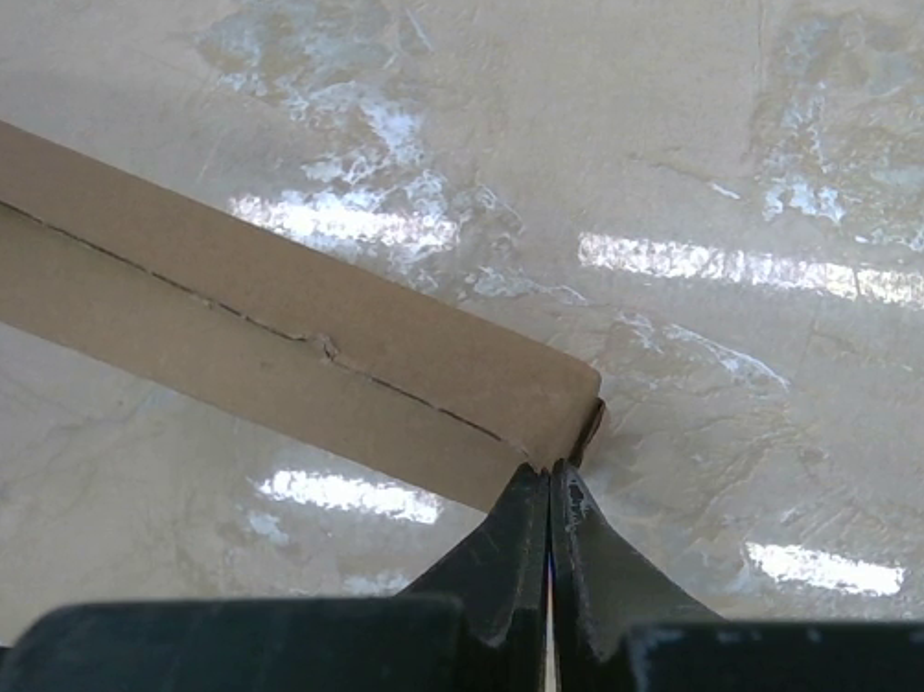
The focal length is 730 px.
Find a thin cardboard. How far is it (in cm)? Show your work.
Location: (76, 253)
Edge pixels: (217, 405), (285, 240)
Size in pixels = √((285 - 217)² + (405 - 240)²) = 178 px
True size ≈ 4.1 cm
Depth = focal length · true size / size in pixels = 730 · 4.1 / 178 = 16.8 cm
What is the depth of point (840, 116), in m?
0.27
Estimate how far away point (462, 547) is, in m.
0.10
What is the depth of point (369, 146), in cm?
28.7
